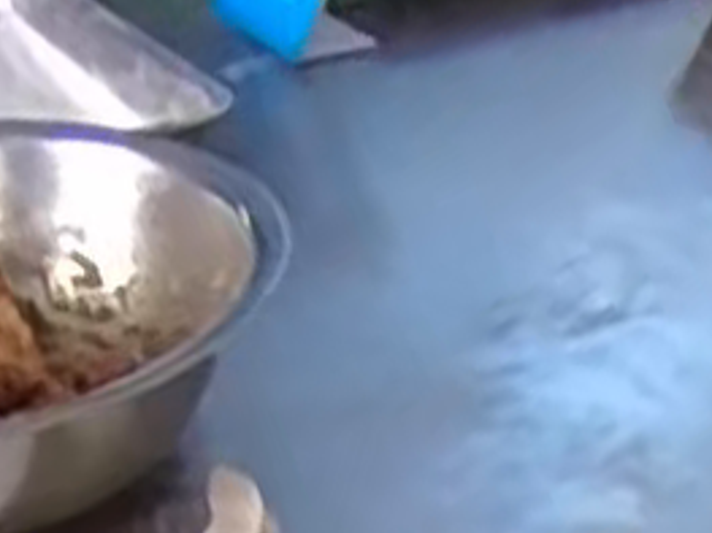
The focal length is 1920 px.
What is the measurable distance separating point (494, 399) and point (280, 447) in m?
0.099

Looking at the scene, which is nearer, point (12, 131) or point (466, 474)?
point (466, 474)

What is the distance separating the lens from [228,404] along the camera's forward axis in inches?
35.29

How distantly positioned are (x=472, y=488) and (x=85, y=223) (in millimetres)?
239

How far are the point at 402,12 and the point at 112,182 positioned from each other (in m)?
0.468

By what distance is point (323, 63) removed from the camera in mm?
1251

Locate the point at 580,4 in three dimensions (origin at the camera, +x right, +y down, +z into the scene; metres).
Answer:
(0.165, -0.194, 1.407)

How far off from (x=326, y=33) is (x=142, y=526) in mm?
512

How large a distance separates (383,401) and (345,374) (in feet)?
0.096

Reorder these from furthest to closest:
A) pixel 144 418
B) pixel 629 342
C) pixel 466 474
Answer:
pixel 629 342, pixel 466 474, pixel 144 418

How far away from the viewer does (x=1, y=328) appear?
809mm

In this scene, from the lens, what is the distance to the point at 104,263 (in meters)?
0.931

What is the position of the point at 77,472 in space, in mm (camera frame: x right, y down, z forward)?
(-104, 77, 741)

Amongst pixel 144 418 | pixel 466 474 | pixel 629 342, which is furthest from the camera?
pixel 629 342

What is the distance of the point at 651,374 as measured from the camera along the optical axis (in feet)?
2.848

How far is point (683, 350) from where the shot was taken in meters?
0.880

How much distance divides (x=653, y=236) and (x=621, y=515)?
0.870 ft

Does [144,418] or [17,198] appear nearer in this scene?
[144,418]

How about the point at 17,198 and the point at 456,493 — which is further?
the point at 17,198

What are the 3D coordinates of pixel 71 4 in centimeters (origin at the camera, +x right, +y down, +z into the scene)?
(-17.4, -16.1, 119.8)

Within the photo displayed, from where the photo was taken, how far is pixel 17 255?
0.918 m

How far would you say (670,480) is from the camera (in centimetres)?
78.9

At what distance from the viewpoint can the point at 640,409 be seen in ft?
2.751
